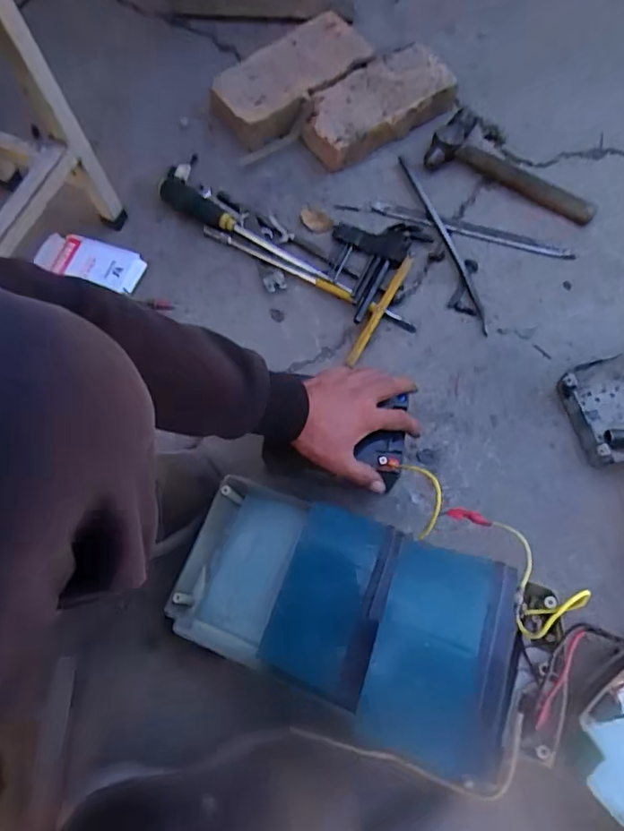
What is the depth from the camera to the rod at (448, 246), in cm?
76.4
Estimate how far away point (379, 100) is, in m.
0.795
